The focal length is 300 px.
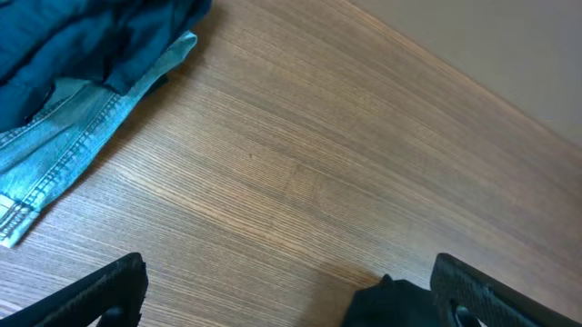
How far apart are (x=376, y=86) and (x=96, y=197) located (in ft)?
1.200

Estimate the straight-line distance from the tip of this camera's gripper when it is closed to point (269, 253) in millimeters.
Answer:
225

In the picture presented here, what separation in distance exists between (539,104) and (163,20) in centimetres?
58.4

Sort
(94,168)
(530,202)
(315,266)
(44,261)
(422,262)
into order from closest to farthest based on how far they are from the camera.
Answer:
(44,261)
(94,168)
(315,266)
(422,262)
(530,202)

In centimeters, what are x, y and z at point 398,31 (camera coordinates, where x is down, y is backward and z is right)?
(-21.3, -46.9, 17.1)

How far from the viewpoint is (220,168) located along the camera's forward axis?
31.8cm

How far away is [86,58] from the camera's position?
22.7 cm

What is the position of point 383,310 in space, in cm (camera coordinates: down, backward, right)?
(16.2, -32.6, 10.2)

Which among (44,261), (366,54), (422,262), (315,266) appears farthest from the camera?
(366,54)

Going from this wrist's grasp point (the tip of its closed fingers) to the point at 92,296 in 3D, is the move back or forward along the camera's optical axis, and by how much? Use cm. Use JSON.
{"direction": "back", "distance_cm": 2.5}

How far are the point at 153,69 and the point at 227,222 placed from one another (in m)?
0.167

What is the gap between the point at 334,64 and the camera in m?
0.408

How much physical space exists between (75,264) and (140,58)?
19.0cm

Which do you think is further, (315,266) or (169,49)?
(315,266)

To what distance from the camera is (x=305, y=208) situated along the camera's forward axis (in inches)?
13.28

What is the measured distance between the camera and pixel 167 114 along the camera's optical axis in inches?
12.45

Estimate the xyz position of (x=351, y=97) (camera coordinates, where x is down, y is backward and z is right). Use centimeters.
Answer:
(-9.1, -40.2, 8.1)

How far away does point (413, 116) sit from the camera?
429 mm

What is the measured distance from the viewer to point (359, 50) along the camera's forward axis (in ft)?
1.412

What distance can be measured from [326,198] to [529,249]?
0.336 m

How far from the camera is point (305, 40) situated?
403mm

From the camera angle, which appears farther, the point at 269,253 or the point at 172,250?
the point at 269,253

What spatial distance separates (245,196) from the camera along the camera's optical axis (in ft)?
1.046

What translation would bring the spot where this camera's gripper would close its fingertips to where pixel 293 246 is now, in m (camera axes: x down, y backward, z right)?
(0.056, -0.226, 0.003)

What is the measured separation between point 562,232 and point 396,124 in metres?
0.334

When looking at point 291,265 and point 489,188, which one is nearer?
point 291,265

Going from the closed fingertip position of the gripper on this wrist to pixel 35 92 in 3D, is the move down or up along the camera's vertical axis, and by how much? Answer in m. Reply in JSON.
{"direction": "up", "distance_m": 0.084}
